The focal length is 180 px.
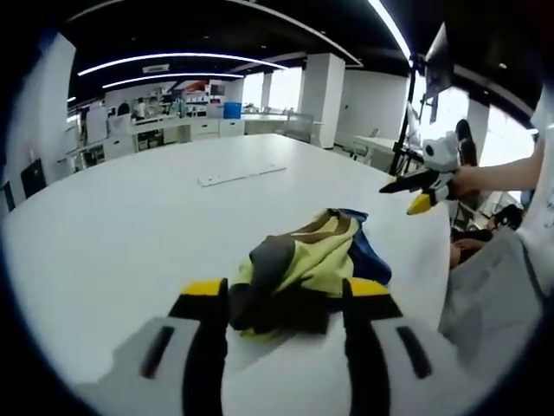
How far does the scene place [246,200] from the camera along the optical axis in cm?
41.3

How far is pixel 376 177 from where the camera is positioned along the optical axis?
69.1 cm

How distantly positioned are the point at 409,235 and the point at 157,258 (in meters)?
0.511

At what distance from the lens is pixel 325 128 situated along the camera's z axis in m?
4.323

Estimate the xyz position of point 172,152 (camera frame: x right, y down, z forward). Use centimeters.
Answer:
(-49.8, -23.0, 68.8)

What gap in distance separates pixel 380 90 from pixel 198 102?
5.815m

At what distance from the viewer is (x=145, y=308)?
155mm

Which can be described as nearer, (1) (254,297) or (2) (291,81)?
(1) (254,297)

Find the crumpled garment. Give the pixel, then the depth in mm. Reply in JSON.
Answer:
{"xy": [307, 264], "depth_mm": 193}

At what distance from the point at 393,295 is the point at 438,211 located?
1.652 feet

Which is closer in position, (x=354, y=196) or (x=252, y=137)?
(x=354, y=196)

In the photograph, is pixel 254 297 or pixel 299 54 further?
pixel 299 54

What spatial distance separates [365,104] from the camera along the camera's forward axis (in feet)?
14.029

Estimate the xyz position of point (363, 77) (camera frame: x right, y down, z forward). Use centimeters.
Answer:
(227.9, -366.4, 400.7)

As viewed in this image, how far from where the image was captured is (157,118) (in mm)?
3434

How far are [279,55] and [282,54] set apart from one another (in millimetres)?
189

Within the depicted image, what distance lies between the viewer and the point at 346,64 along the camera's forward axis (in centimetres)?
390.1

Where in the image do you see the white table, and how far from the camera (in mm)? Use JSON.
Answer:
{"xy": [130, 225], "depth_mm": 275}

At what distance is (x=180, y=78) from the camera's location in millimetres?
4695
